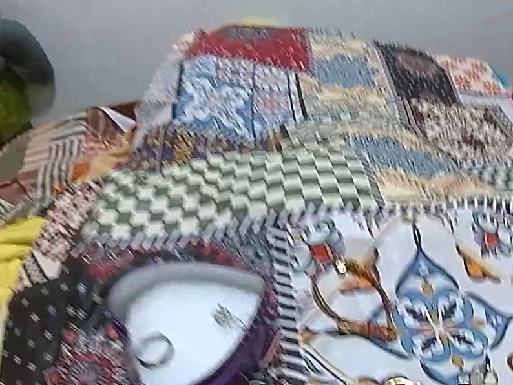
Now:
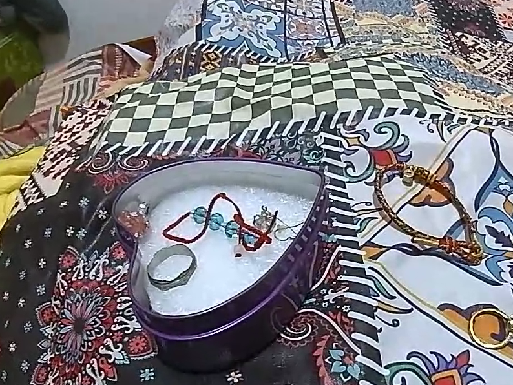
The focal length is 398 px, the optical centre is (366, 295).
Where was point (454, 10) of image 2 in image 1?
[411, 77]
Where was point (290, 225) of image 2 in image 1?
[241, 317]
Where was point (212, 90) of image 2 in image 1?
[183, 185]
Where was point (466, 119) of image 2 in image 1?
[395, 211]
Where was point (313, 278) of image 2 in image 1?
[260, 357]
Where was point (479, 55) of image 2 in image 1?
[432, 123]
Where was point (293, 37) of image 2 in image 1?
[259, 114]
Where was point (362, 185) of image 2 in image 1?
[303, 277]
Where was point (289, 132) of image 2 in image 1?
[245, 229]
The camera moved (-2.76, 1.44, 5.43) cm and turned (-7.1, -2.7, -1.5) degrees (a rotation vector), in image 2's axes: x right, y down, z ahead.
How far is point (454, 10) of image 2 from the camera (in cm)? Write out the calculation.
Same point in image 1: (411, 77)
Lens distortion: too large to triangulate
Estimated depth ~ 57.8 cm
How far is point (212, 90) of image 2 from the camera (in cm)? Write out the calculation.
Same point in image 1: (183, 185)
Lens distortion: too large to triangulate
Estimated depth ~ 25.2 cm
